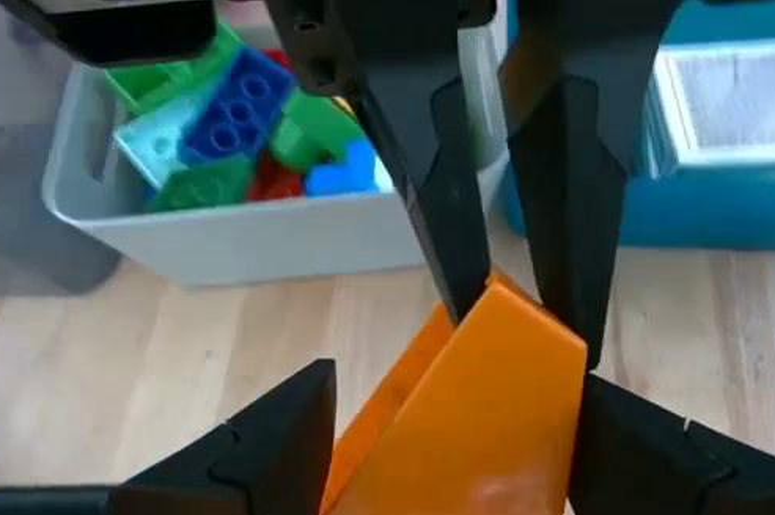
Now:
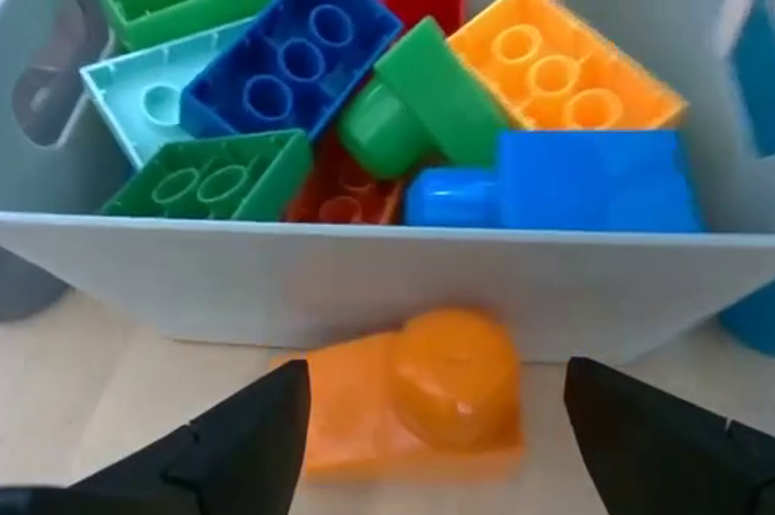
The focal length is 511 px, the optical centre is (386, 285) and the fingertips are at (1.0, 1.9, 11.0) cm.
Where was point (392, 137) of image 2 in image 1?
[299, 149]
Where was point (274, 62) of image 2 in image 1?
[225, 115]
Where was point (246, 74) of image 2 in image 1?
[210, 125]
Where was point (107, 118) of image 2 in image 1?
[133, 160]
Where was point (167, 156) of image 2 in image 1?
[174, 177]
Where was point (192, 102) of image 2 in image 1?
[184, 147]
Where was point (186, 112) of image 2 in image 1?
[180, 152]
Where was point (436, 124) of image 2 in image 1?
[322, 138]
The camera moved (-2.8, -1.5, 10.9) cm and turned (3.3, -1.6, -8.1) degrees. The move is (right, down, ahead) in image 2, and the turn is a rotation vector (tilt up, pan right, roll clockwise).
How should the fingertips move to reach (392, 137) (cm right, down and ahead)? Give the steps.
Match in image 1: (299, 149)
Lens distortion: small
With the camera's turn undone = (299, 149) rotated by (-3.3, 1.6, 8.1) degrees = (332, 171)
Disparity in x = 332 - 392 = -60 px
Pixels from centre = 332 - 386 = -54 px
Depth = (focal length × move right - pixels from centre × move ahead) / disparity = (511 × (-2.8) - (-54) × 10.9) / (-60) = (-1430.8 - (-588.6)) / (-60) = -842.2 / (-60) = 14.0 cm
Right of the camera = (x - centre x) × depth / focal length = (392 - 386) × 14.0 / 511 = 0.2 cm
Down from the camera = (y - centre y) × depth / focal length = (137 - 285) × 14.0 / 511 = -4.1 cm
From the fingertips = (right, down, depth) - fingertips = (0.2, -4.1, 14.0) - (1.0, 1.9, 11.0) = (-0.8, -6.0, 3.0) cm
If I closed now, would that point be between the fingertips? no
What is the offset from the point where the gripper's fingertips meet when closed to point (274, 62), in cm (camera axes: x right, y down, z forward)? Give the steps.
Match in image 1: (225, 115)
Lens distortion: small
With the camera's turn undone = (225, 115) rotated by (-3.3, 1.6, 8.1) degrees = (266, 129)
Disparity in y = 129 - 62 = 67 px
Pixels from centre = 129 - 285 = -156 px
Depth = (focal length × move down - pixels from centre × move ahead) / disparity = (511 × (-1.5) - (-156) × 10.9) / 67 = (-766.5 - (-1700.4)) / 67 = 933.9 / 67 = 13.9 cm
Right of the camera = (x - centre x) × depth / focal length = (274 - 386) × 13.9 / 511 = -3.0 cm
Down from the camera = (y - centre y) × depth / focal length = (62 - 285) × 13.9 / 511 = -6.1 cm
From the fingertips = (right, down, depth) - fingertips = (-3.0, -6.1, 13.9) - (1.0, 1.9, 11.0) = (-4.0, -8.0, 2.9) cm
If I closed now, would that point be between the fingertips? no
